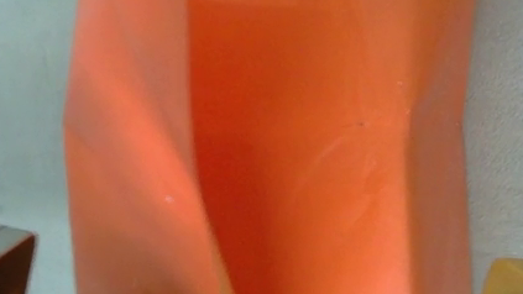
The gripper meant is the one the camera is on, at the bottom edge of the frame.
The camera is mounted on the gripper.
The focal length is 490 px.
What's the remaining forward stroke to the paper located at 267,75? 2.8 in
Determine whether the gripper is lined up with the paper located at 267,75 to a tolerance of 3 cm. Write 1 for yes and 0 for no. 1
